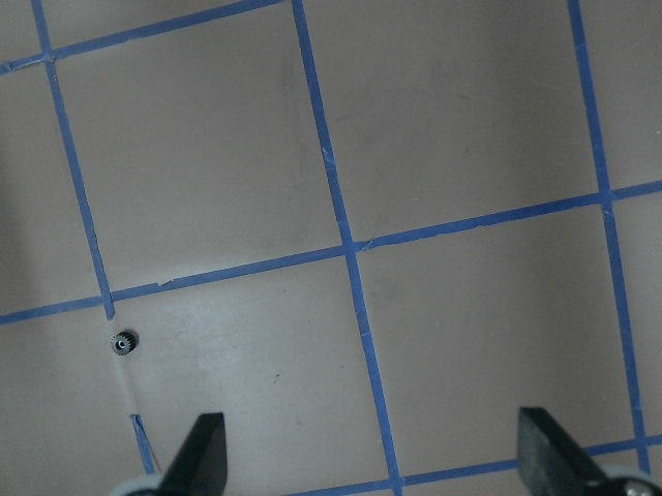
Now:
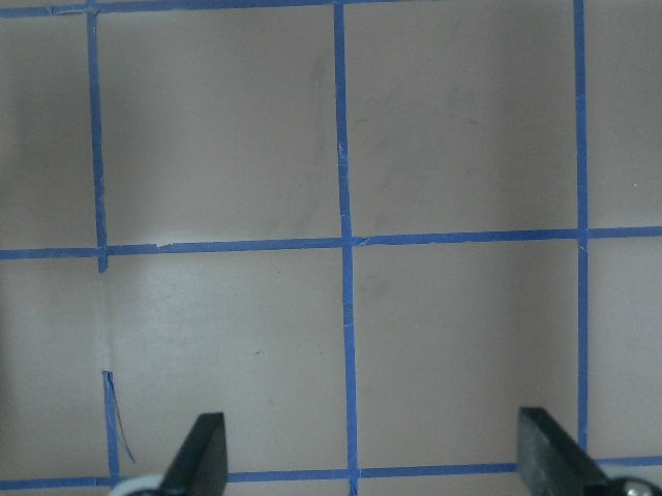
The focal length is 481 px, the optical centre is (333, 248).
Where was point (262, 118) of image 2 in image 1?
[238, 135]
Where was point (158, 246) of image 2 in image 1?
[160, 284]
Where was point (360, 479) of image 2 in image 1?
[404, 488]
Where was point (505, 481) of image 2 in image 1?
hidden
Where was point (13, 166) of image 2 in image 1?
[7, 229]
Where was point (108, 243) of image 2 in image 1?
[110, 289]
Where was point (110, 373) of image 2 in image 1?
[137, 416]
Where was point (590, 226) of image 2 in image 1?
[612, 187]
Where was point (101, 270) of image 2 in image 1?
[110, 317]
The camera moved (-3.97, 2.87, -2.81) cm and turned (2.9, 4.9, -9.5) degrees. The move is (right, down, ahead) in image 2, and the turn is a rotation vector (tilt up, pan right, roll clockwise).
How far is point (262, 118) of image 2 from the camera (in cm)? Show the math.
In image 1: (238, 135)
Lens distortion: small
Corrected for the turn = (238, 135) rotated by (-2.9, -4.9, 9.5) degrees = (214, 141)
Shift in x = 214 − 262 = -48 px
Pixels from centre = 214 − 333 = -119 px
Depth = (focal length × move right − pixels from centre × move ahead) / shift = (481 × (-3.97) − (-119) × (-2.81)) / (-48) = (-1909.57 − 334.39) / (-48) = -2243.96 / (-48) = 46.7 cm
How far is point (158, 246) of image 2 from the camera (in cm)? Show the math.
In image 1: (160, 284)
Lens distortion: small
Corrected for the turn = (160, 284) rotated by (-2.9, -4.9, 9.5) degrees = (106, 276)
Shift in x = 106 − 158 = -52 px
Pixels from centre = 106 − 333 = -227 px
Depth = (focal length × move right − pixels from centre × move ahead) / shift = (481 × (-3.97) − (-227) × (-2.81)) / (-52) = (-1909.57 − 637.87) / (-52) = -2547.44 / (-52) = 49.0 cm
